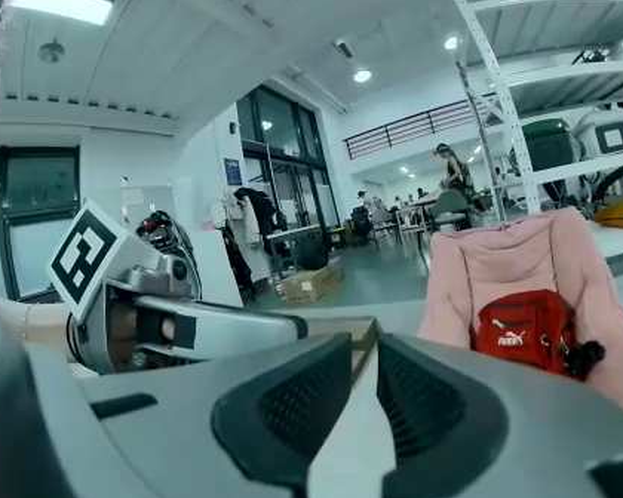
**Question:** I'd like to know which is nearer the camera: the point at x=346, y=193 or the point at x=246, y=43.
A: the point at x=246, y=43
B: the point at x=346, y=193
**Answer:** A: the point at x=246, y=43

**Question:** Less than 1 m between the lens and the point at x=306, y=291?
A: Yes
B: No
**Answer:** B: No

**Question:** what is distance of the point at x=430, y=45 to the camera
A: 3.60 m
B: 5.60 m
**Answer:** A: 3.60 m

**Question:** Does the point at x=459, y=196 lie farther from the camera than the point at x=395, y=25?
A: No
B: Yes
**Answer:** A: No

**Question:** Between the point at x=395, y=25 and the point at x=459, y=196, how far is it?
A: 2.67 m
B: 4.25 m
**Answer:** B: 4.25 m

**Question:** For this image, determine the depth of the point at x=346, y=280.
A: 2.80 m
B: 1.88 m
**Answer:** A: 2.80 m

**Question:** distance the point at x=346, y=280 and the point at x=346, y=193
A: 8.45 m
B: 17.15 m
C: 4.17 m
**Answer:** C: 4.17 m

